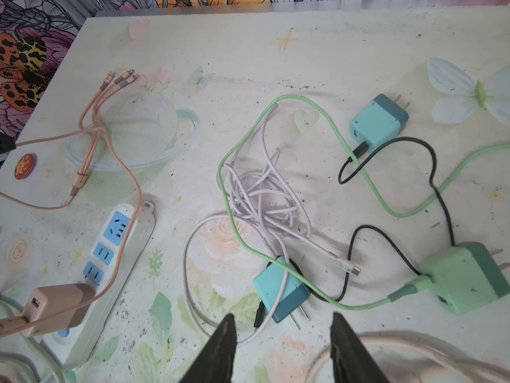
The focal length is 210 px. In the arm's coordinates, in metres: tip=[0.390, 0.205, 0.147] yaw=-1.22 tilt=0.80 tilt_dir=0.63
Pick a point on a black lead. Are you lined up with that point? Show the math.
Black lead: at (363, 227)
Going straight down, the gripper lands at: (316, 295)
Error right in the picture ≈ 0.052 m
Error up in the picture ≈ 0.062 m
Picture right, in the arm's axes = (cos(yaw), sin(yaw)) = (cos(-1.22), sin(-1.22)) = (0.344, -0.939)
Picture up, in the arm's axes = (-sin(yaw), cos(yaw)) = (0.939, 0.344)
Move = error right * picture right + error up * picture up = 0.052 * (0.344, -0.939) + 0.062 * (0.939, 0.344) = (0.076, -0.027) m
Target = tip + move = (0.390, 0.205) + (0.076, -0.027) = (0.466, 0.178) m
Length of the move = sqrt(0.076^2 + (-0.027)^2) = 0.081 m
Lined up (within 0.02 m)? 0.081 >= 0.02, so no
